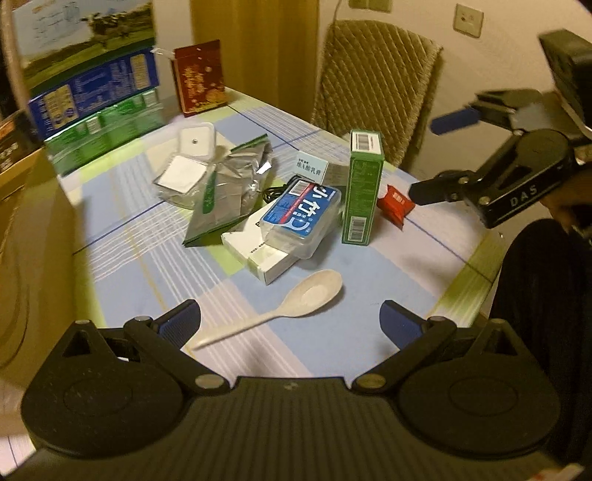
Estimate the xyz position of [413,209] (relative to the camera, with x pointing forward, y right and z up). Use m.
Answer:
(0.353, 0.168, 0.036)

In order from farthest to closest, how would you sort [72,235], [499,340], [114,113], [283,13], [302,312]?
1. [283,13]
2. [114,113]
3. [72,235]
4. [302,312]
5. [499,340]

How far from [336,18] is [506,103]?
91.2 centimetres

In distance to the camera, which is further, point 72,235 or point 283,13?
point 283,13

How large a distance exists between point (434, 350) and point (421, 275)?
234 millimetres

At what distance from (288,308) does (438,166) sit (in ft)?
2.746

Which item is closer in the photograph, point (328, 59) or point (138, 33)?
point (138, 33)

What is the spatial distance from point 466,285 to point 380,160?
178mm

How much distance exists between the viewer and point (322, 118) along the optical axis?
39.16 inches

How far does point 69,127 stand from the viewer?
0.379 m

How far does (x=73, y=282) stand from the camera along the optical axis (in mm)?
267

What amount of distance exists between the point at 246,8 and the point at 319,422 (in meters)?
0.955

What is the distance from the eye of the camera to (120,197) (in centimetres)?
37.6

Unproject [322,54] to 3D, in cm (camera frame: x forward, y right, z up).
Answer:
(84.3, 11.2, 65.6)

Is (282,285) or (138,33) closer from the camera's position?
(282,285)

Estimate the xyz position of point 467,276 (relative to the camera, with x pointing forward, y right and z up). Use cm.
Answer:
(27.5, 20.7, -4.8)

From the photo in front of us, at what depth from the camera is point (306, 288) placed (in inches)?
10.19

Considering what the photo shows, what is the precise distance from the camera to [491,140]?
63.1 centimetres

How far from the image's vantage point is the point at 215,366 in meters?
0.215

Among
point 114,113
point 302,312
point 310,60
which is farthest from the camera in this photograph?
point 310,60

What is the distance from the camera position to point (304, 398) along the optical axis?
0.055 metres

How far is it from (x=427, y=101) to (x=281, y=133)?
21.60 inches

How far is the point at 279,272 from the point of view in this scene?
28.0cm
